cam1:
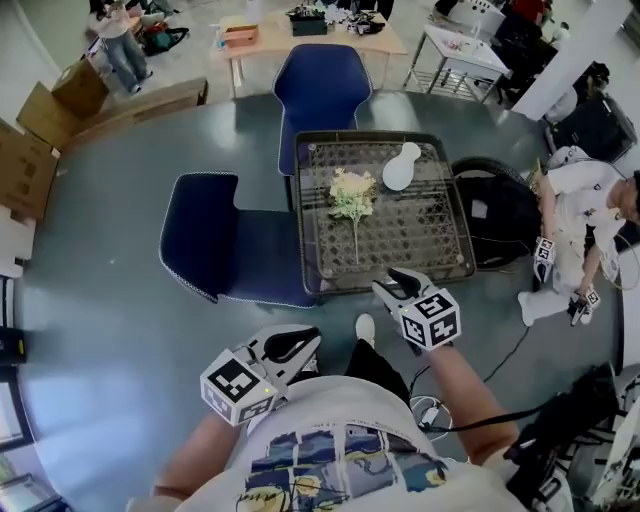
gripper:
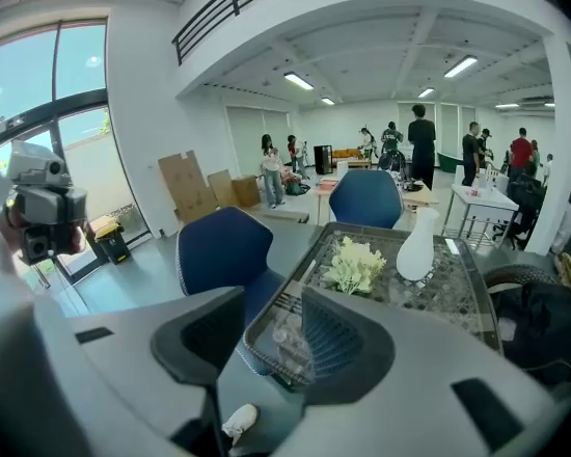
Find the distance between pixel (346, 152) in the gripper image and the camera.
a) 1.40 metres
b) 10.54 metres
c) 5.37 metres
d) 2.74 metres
c
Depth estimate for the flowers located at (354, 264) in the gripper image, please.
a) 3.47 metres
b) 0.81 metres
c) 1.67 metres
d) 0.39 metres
d
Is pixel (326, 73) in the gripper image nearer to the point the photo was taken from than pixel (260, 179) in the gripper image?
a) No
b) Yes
b
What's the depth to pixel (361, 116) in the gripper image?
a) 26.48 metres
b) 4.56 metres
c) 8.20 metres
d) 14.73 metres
b
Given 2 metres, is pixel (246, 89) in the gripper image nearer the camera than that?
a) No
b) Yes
a
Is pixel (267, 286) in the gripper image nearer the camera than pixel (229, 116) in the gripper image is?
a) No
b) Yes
b
